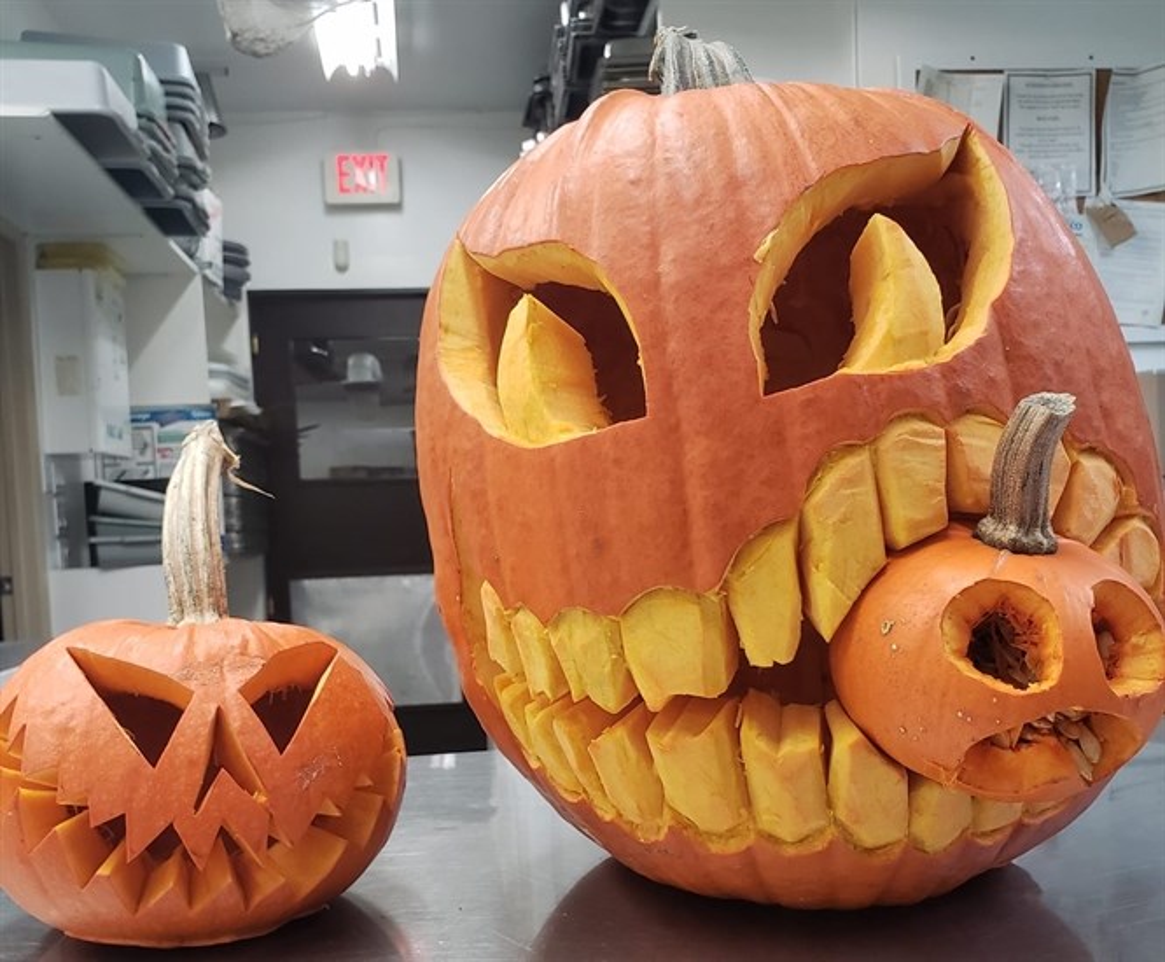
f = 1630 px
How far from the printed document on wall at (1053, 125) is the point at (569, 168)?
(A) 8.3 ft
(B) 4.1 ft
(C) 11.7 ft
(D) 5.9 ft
(D) 5.9 ft
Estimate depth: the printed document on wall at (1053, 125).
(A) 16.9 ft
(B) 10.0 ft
(B) 10.0 ft
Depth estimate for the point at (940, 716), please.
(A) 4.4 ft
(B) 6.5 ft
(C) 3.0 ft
(A) 4.4 ft
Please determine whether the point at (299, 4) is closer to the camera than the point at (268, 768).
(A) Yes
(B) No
(B) No
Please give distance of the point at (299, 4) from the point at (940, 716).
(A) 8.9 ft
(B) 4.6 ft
(A) 8.9 ft
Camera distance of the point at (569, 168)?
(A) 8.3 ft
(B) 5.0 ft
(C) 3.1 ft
(B) 5.0 ft
